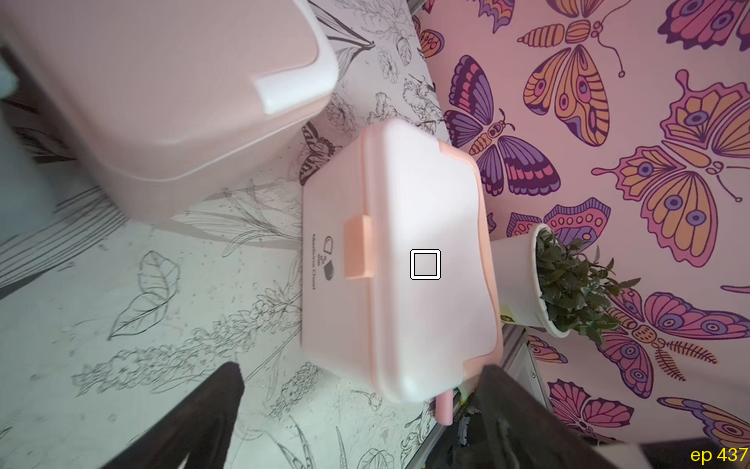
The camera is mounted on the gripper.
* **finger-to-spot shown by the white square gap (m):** 0.129
